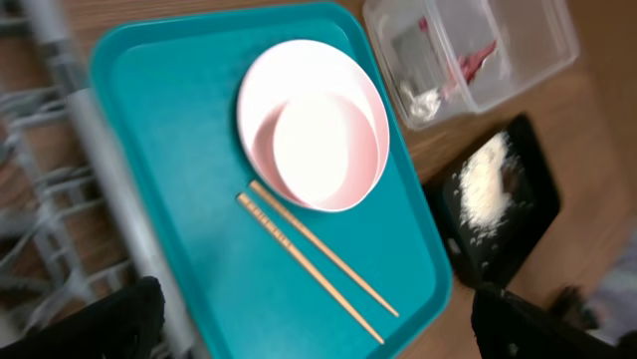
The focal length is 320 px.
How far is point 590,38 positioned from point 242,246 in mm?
950

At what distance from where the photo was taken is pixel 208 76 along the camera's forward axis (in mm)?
313

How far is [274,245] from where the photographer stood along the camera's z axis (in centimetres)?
32.5

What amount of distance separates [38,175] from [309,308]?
0.849 feet

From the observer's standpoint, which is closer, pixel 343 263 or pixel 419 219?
pixel 343 263

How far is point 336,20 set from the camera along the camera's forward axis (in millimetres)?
395

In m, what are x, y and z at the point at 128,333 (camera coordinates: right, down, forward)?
(-0.047, 0.038, 0.079)

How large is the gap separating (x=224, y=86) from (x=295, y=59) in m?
0.082

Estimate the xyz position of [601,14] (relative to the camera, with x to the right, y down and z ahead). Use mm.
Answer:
(651, -382, 740)

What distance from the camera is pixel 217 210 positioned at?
0.989 ft

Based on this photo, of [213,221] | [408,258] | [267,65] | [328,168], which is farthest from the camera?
[408,258]

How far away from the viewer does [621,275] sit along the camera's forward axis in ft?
2.959

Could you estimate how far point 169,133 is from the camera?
28.9 centimetres

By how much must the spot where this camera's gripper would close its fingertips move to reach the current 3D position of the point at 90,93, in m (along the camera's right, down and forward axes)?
(-0.129, -0.083, 0.086)

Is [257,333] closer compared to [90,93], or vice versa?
[90,93]

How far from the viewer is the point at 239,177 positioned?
1.036ft

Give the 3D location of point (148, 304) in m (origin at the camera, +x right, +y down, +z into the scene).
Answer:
(-0.046, 0.034, 0.087)

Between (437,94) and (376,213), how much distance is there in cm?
16.9

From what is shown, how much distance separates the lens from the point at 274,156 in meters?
0.283

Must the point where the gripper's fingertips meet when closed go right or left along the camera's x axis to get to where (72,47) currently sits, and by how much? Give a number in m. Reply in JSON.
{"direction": "left", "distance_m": 0.139}

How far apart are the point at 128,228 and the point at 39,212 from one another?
0.104m

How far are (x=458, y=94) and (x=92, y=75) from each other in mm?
351

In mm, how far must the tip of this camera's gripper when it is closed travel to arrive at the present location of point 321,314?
270

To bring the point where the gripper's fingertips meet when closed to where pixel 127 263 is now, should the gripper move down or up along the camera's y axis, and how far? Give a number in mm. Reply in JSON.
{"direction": "down", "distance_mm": 32}

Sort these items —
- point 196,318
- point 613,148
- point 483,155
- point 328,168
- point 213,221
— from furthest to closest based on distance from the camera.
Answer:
point 613,148
point 483,155
point 328,168
point 213,221
point 196,318

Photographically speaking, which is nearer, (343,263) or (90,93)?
(90,93)

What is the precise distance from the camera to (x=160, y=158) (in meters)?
0.282
